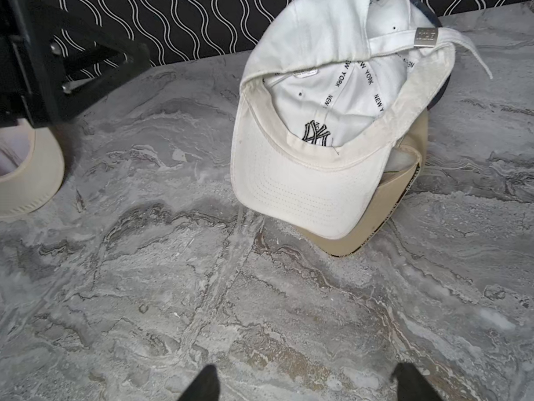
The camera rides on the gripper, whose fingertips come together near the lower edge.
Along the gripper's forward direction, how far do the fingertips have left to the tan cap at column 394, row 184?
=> 22.5 centimeters or so.
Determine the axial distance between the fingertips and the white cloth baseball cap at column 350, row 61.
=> Approx. 27.8 centimeters.
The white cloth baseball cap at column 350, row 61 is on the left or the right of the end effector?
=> Right!
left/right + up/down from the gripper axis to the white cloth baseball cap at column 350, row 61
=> Go 3.9 centimeters right and 8.2 centimeters up.
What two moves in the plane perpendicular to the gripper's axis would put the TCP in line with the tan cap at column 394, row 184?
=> Move the gripper 8.5 centimeters right and 2.4 centimeters down.
